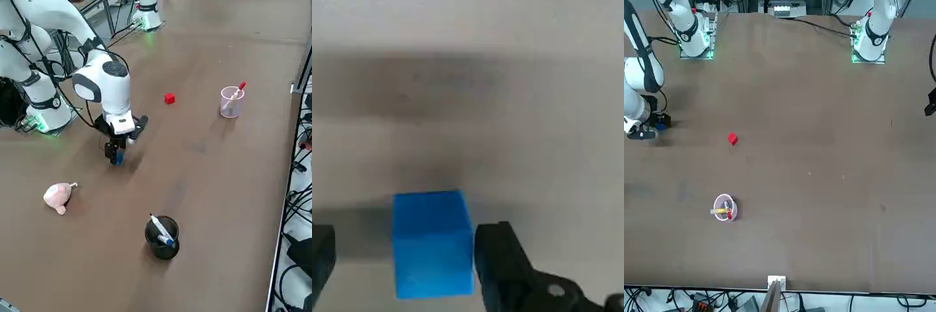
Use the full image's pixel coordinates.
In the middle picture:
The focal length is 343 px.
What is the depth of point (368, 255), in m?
0.18
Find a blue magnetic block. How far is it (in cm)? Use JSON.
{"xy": [431, 244], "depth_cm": 14.2}
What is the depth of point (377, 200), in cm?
17.4
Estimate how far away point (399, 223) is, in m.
0.15
